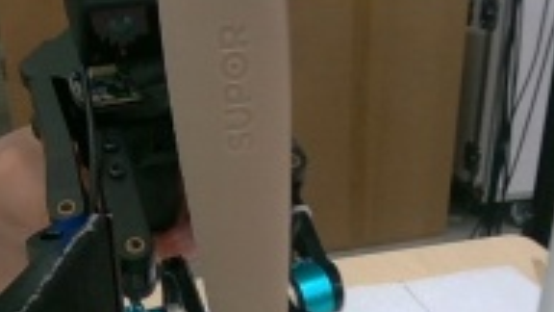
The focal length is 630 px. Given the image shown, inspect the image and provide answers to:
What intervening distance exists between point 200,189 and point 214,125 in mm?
13

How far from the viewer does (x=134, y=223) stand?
7.02 inches

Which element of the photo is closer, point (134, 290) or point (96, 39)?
point (134, 290)

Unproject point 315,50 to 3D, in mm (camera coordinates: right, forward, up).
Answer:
(117, 1920, 311)

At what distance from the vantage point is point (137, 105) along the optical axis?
0.665 feet

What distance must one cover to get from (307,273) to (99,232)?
8.5 centimetres

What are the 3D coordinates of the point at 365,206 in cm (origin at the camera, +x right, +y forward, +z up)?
(30.0, 213.6, -17.5)

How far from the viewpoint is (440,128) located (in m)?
2.107

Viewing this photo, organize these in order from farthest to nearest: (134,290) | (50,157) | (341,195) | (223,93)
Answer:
(341,195)
(50,157)
(134,290)
(223,93)

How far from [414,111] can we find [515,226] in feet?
2.056

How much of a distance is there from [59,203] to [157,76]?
0.173ft

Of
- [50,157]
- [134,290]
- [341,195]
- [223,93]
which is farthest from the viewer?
[341,195]

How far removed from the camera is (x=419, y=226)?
2.221 metres

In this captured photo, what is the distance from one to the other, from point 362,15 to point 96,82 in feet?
5.868

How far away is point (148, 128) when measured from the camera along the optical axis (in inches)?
8.15

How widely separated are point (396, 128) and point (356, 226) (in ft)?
1.192

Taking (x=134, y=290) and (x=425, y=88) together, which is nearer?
(x=134, y=290)

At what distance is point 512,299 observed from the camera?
24.24 inches

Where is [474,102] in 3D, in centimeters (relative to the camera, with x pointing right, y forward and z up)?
(69.7, 223.3, 18.5)

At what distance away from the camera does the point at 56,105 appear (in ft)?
0.647

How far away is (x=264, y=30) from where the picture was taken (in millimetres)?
106

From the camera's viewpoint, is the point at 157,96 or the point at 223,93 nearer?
the point at 223,93

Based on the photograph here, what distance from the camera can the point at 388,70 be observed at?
199.5 cm
